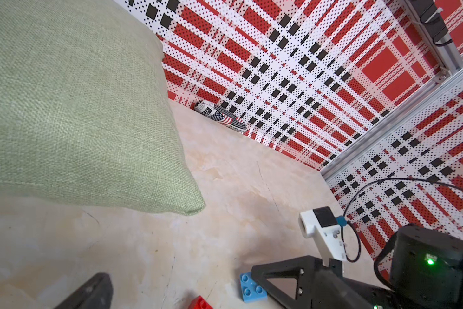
Is the straight-line distance from the robot's fingertips to the pillow seen at column 36, row 89 at most 42cm?
A. Yes B. No
A. Yes

can you tell me if the pillow seen at column 36, row 89 is down or up from the light blue brick seen at column 248, row 285 in the picture?
A. down B. up
B. up

Imagine the robot picked up the pillow seen at column 36, row 89 and placed it at the light blue brick seen at column 248, row 285. Would it have moved the object closer to the camera or farther from the camera?
A. farther B. closer
A. farther

Would the gripper be moving away from the light blue brick seen at column 248, row 285 if it traveled left?
A. Yes B. No
A. Yes

